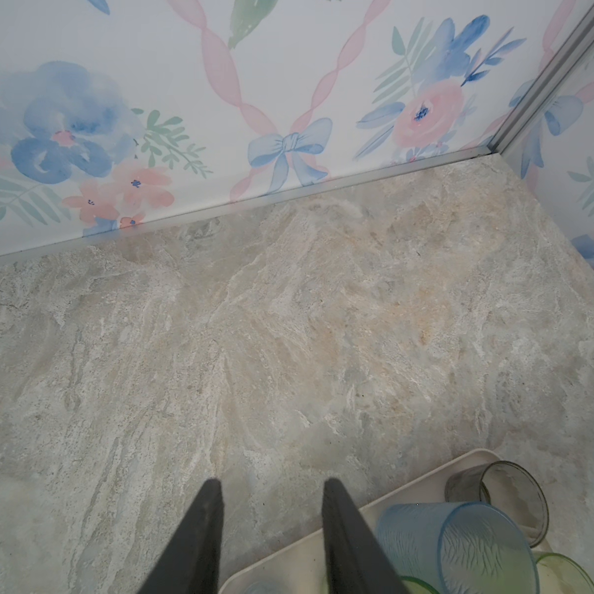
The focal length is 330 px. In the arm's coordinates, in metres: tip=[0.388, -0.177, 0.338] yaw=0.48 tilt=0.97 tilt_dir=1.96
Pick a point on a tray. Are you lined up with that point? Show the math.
Tray: at (295, 568)
Going straight down, the gripper lands at: (241, 494)
Error right in the image ≈ 0.061 m
Error up in the image ≈ -0.065 m
Image right, in the arm's axes = (cos(yaw), sin(yaw)) = (cos(0.48), sin(0.48)) = (0.887, 0.462)
Image up, in the arm's axes = (-sin(yaw), cos(yaw)) = (-0.462, 0.887)
Move = error right × image right + error up × image up = 0.061 × (0.887, 0.462) + (-0.065) × (-0.462, 0.887) = (0.084, -0.029) m
New position = tip + move = (0.388, -0.177) + (0.084, -0.029) = (0.472, -0.206) m
Length of the move = √(0.084² + (-0.029)²) = 0.089 m
Lined up (within 0.02 m)? 0.089 ≥ 0.02, so no
